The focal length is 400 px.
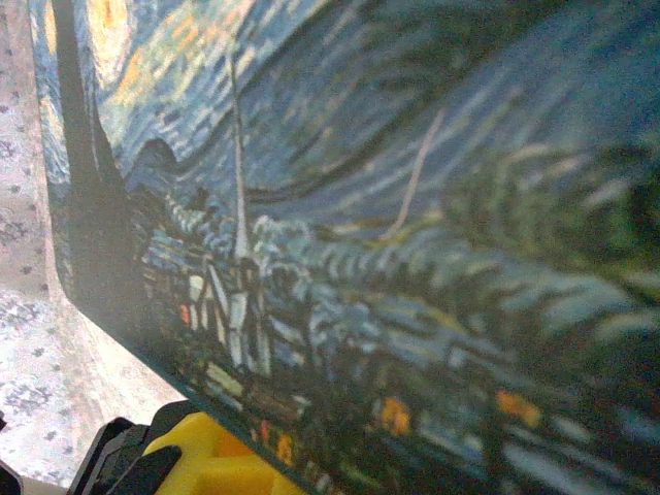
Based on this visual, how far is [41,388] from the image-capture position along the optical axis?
543 millimetres

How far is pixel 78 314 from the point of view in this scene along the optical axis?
410 mm

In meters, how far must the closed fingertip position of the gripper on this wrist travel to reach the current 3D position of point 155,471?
0.045

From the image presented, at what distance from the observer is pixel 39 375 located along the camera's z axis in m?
0.545

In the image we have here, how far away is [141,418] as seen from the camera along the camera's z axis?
30.5 cm

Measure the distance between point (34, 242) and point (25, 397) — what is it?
209 millimetres

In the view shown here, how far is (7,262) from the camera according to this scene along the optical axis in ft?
1.776

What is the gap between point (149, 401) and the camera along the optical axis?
0.290 metres

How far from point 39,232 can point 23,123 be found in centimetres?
16.0

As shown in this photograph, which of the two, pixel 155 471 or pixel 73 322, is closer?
pixel 155 471

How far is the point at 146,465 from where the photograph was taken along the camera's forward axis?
59mm

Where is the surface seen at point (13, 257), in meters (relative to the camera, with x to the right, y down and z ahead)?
(-0.436, 0.014, 0.547)

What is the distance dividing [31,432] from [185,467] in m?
0.635

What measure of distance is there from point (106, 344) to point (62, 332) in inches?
7.08

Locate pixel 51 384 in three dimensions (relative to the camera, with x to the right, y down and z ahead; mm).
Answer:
(-389, 190, 552)

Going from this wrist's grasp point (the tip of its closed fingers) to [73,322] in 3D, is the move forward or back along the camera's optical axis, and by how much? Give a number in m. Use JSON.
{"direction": "forward", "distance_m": 0.336}

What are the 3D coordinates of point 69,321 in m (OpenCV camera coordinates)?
(-0.292, 0.083, 0.444)

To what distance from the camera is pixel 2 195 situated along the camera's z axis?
1.796ft

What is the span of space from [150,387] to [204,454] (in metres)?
0.257

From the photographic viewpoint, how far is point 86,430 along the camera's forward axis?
442 millimetres
